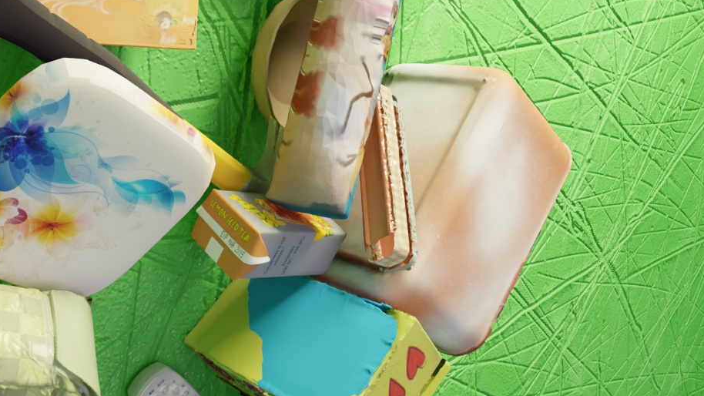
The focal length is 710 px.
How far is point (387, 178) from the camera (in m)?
0.61
